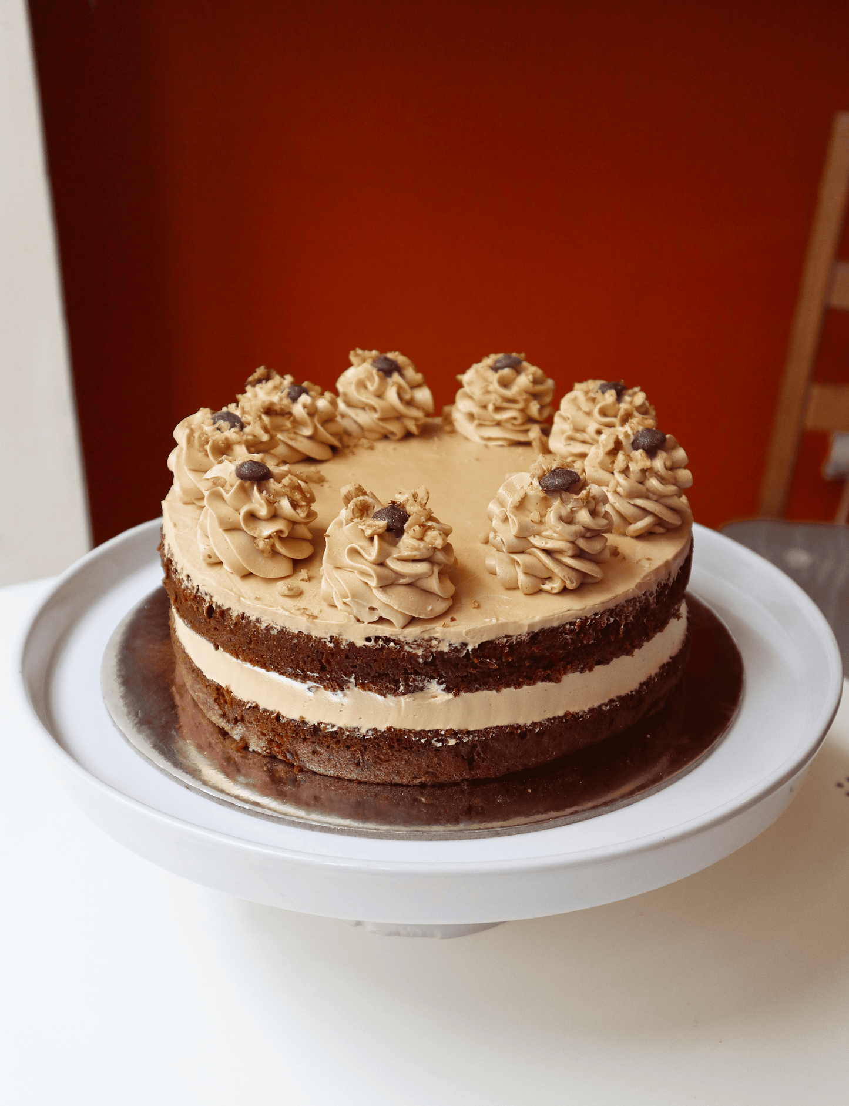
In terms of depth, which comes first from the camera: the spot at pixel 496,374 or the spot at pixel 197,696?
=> the spot at pixel 197,696
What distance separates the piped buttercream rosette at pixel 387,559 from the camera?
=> 0.500 m
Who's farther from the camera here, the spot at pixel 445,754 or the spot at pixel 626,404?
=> the spot at pixel 626,404
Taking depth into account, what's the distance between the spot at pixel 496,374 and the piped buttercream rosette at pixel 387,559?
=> 0.227 m
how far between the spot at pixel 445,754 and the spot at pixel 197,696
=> 0.114 m
